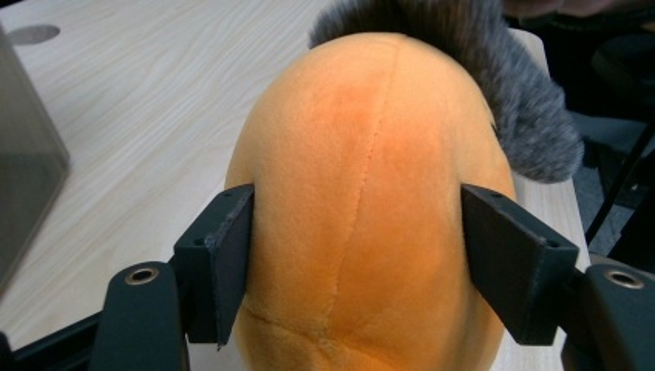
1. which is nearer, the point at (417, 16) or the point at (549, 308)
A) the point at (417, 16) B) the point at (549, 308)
B
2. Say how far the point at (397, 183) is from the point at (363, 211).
1.1 centimeters
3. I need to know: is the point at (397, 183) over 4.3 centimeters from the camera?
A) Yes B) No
A
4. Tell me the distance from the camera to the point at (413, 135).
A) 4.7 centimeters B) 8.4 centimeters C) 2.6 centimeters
B
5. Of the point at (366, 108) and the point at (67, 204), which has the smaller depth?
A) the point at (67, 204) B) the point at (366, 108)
B
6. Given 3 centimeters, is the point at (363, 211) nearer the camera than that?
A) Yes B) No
B
